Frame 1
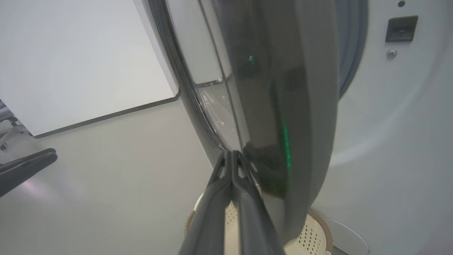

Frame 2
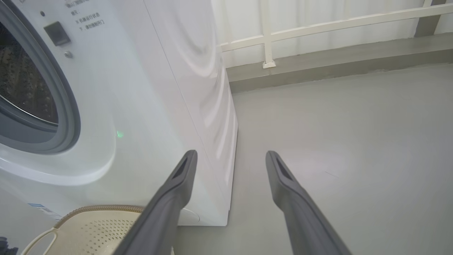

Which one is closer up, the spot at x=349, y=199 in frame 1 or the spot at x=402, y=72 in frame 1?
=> the spot at x=402, y=72 in frame 1
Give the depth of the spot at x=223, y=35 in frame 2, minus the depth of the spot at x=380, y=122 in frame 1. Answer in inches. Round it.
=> 31 inches
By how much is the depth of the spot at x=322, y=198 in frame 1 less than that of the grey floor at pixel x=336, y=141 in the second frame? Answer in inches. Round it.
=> 10 inches
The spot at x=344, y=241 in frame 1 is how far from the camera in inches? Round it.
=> 13 inches
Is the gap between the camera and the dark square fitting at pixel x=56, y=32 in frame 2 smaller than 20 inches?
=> yes
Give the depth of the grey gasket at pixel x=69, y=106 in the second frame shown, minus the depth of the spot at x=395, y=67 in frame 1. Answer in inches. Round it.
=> 3 inches
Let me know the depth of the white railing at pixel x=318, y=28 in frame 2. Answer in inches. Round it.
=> 35 inches
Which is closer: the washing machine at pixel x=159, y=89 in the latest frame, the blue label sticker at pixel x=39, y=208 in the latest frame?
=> the washing machine
